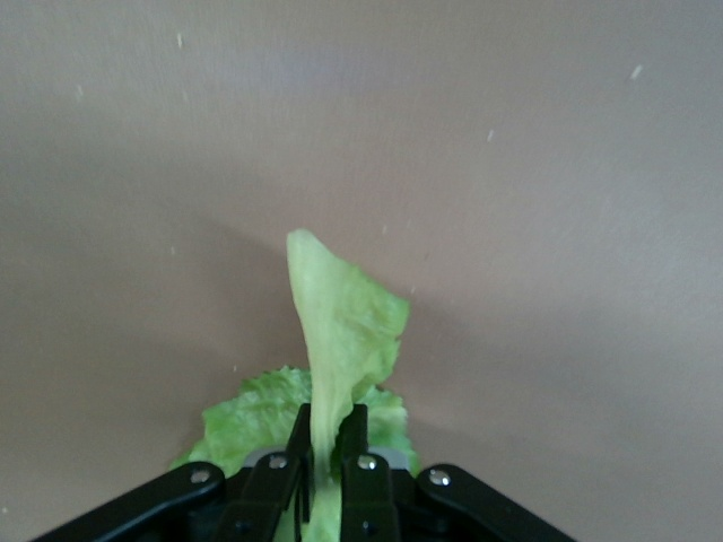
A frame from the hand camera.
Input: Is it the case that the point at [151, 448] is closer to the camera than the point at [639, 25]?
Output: nope
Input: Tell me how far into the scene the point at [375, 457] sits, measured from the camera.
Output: Roughly 4.7 in.
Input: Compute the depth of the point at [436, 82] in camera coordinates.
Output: Somewhere near 6.1 in.
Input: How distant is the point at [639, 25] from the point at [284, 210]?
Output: Estimated: 5.6 in.
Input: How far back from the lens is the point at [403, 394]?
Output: It's 6.8 in away.
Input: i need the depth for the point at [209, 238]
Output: Somewhere near 6.4 in.
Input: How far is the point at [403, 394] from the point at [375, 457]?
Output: They're about 2.2 in apart.
